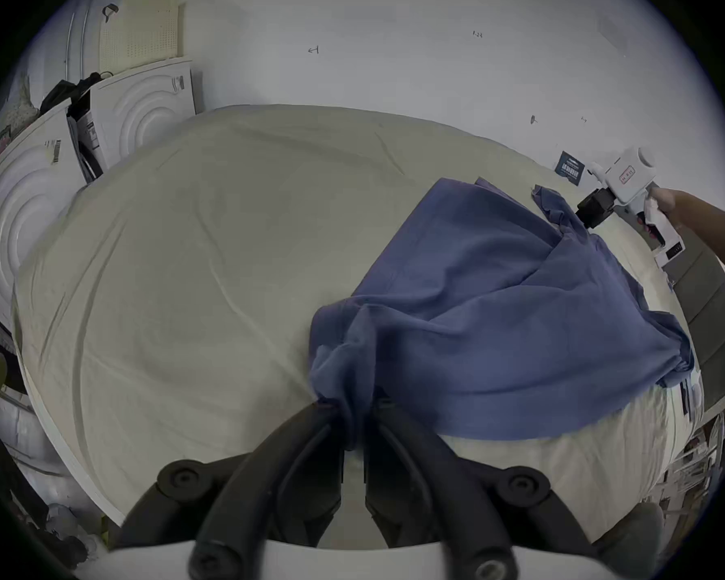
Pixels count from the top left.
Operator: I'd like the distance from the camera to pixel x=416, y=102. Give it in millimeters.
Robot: The camera is 732 millimeters from pixel x=416, y=102.
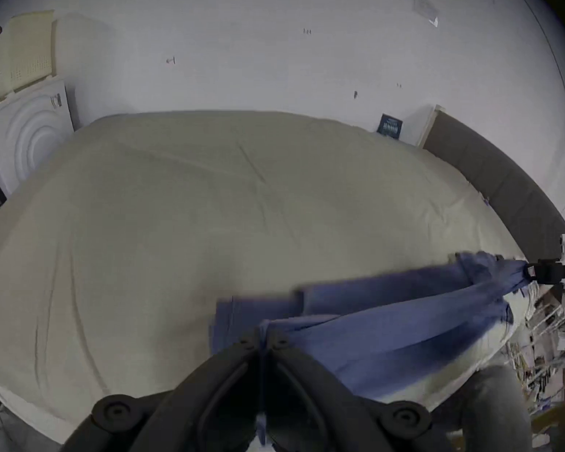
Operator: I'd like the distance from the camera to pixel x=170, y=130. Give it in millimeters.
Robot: The camera is 591 millimeters from pixel x=170, y=130.
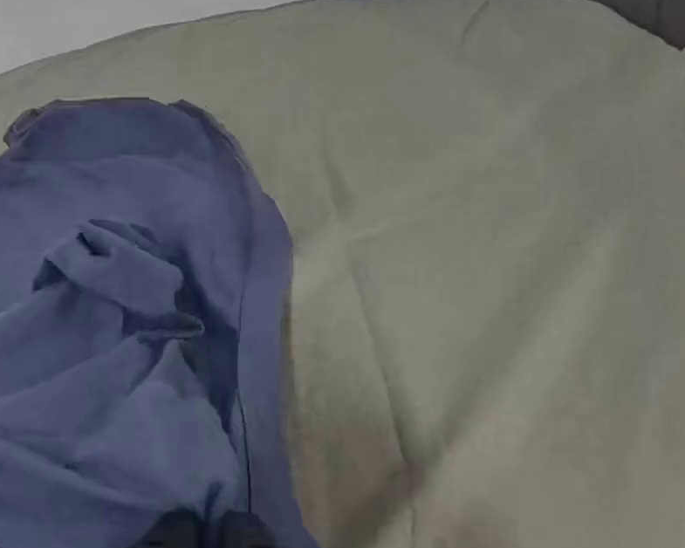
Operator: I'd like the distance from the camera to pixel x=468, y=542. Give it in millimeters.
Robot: The camera is 165 millimeters from pixel x=468, y=542.
